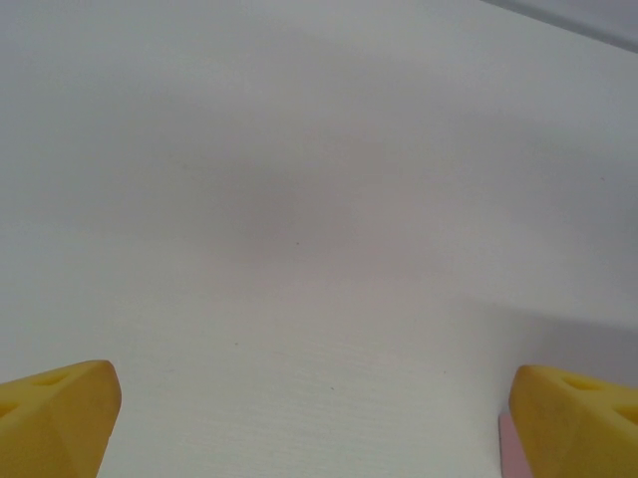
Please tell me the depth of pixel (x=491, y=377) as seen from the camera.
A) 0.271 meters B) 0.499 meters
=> A)
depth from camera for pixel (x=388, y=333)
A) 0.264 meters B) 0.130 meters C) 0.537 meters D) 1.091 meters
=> A)
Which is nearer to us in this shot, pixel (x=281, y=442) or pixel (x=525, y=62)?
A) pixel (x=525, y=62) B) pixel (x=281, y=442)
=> B)
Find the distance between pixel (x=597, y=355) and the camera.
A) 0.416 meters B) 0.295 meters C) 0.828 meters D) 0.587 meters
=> B)
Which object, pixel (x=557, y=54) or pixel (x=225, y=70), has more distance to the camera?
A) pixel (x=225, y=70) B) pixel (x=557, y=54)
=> B)
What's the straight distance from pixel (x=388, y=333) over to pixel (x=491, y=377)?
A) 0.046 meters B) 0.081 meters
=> B)
